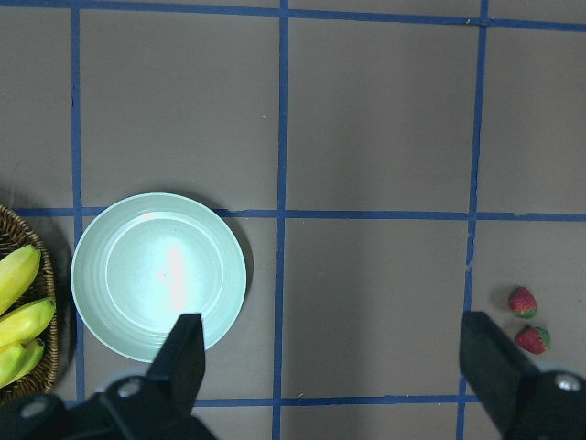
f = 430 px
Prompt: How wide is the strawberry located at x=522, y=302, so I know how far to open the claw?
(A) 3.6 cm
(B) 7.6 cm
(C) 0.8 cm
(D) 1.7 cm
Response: (A)

